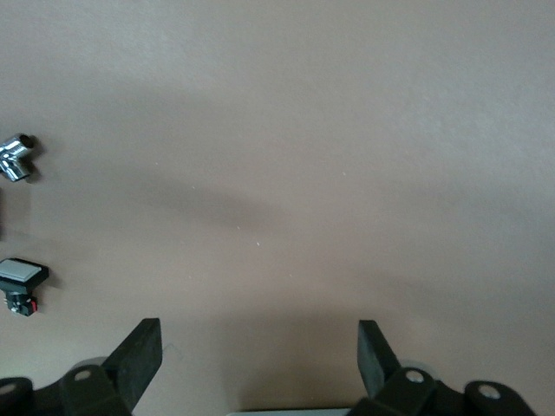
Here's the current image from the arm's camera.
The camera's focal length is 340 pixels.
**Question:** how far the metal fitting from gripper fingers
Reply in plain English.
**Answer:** My estimate: 31.2 cm.

